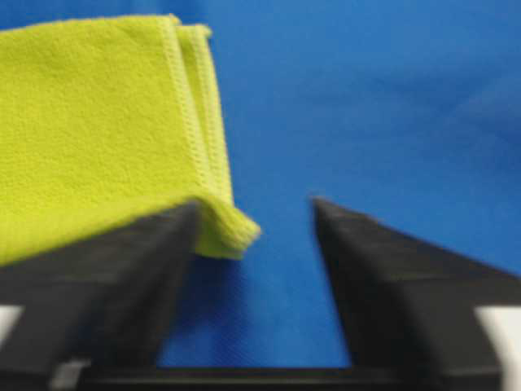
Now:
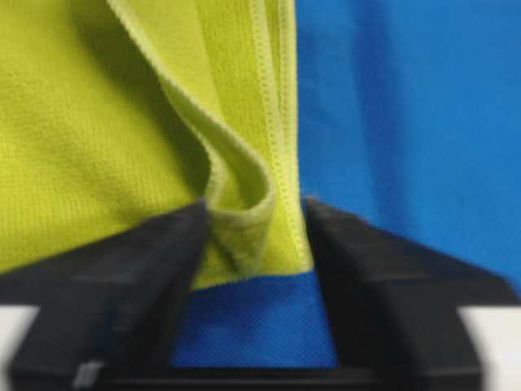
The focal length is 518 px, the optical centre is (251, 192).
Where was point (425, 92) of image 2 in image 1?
[253, 184]
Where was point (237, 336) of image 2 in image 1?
out of view
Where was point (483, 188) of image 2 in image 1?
[313, 277]
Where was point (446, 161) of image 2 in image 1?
[275, 253]
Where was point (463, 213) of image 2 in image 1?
[294, 304]
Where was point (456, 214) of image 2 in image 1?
[286, 306]
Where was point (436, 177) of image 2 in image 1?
[266, 270]
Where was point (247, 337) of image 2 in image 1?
out of view
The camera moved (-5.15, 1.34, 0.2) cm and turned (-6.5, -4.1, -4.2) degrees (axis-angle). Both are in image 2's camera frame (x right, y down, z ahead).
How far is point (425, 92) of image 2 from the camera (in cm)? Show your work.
In image 1: (253, 184)
Lens distortion: small
With the camera's turn undone = (253, 184) rotated by (6.5, 4.1, 4.2) degrees = (293, 126)
Parallax in x = 293 - 425 = -132 px
Pixels from centre = 293 - 251 = 42 px
Depth = (focal length × move right - pixels from centre × move ahead) / parallax = (518 × (-5.15) - 42 × 0.2) / (-132) = (-2667.7 - 8.4) / (-132) = -2676.1 / (-132) = 20.3 cm
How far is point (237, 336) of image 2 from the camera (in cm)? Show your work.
In image 1: out of view, so can't triangulate
Depth by eye ≈ 18.3 cm
